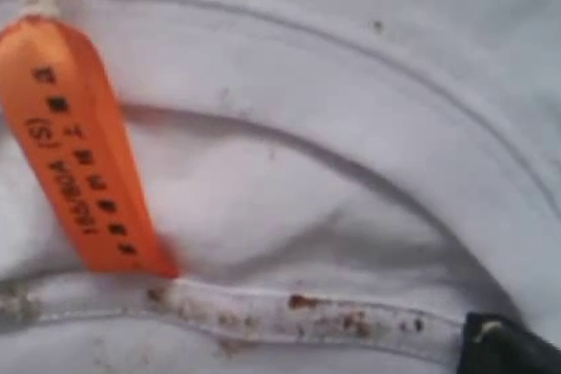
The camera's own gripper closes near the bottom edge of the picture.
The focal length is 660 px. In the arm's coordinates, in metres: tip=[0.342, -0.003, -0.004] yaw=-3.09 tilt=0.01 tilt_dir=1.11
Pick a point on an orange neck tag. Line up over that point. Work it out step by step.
Orange neck tag: pixel (78, 148)
Going straight down, the gripper lands at: (205, 329)
Gap right in the picture: about -0.021 m
Gap up in the picture: about 0.040 m
Picture right, in the arm's axes = (cos(yaw), sin(yaw)) = (cos(-3.09), sin(-3.09)) = (-0.999, -0.052)
Picture up, in the arm's axes = (-sin(yaw), cos(yaw)) = (0.052, -0.999)
Move = gap right * picture right + gap up * picture up = -0.021 * (-0.999, -0.052) + 0.040 * (0.052, -0.999) = (0.023, -0.039) m
Target = tip + move = (0.342, -0.003) + (0.023, -0.039) = (0.365, -0.042) m
Length of the move = sqrt(0.023^2 + (-0.039)^2) = 0.045 m
Lined up before moving (within 0.02 m)? 0.045 >= 0.02, so no
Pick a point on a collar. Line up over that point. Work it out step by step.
Collar: pixel (238, 310)
Going straight down, the gripper lands at: (205, 329)
Gap right in the picture: about 0.006 m
Gap up in the picture: about 0.005 m
Picture right, in the arm's axes = (cos(yaw), sin(yaw)) = (cos(-3.09), sin(-3.09)) = (-0.999, -0.052)
Picture up, in the arm's axes = (-sin(yaw), cos(yaw)) = (0.052, -0.999)
Move = gap right * picture right + gap up * picture up = 0.006 * (-0.999, -0.052) + 0.005 * (0.052, -0.999) = (-0.006, -0.005) m
Target = tip + move = (0.342, -0.003) + (-0.006, -0.005) = (0.336, -0.008) m
Length of the move = sqrt((-0.006)^2 + (-0.005)^2) = 0.008 m
Lined up before moving (within 0.02 m)? 0.008 < 0.02, so yes
